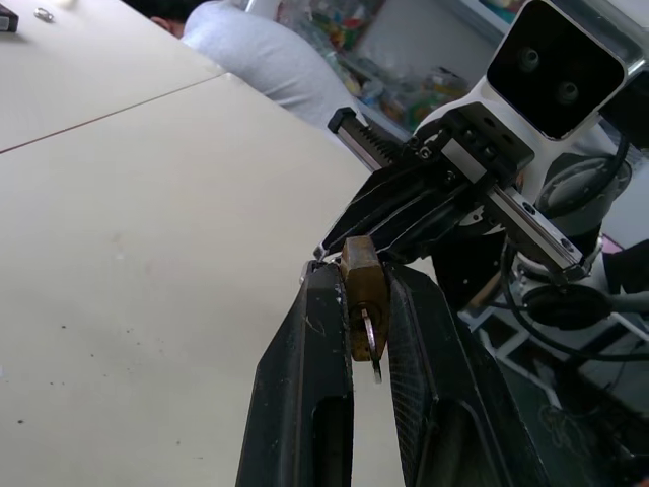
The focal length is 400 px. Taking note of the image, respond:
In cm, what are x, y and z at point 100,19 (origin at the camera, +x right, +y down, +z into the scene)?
(-28.6, -29.0, 50.5)

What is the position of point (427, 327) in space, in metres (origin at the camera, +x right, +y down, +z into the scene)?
(0.018, 0.014, 0.069)

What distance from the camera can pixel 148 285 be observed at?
0.775 ft

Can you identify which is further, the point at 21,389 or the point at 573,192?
the point at 573,192

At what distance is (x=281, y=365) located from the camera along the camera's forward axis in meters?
0.067

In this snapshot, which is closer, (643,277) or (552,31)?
(552,31)

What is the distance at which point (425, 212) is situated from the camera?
147mm

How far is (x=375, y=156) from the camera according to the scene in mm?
175

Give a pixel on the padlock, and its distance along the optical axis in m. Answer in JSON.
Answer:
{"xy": [363, 305], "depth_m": 0.094}

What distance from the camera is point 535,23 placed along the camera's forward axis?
0.132 m

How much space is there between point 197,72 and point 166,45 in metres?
0.067

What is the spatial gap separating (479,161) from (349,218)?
57mm

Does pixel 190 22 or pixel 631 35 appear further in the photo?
pixel 190 22

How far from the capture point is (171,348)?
8.40 inches

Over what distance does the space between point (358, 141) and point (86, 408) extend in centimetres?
16.6

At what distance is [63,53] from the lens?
1.275 ft

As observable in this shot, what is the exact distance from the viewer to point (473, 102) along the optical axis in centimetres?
16.6
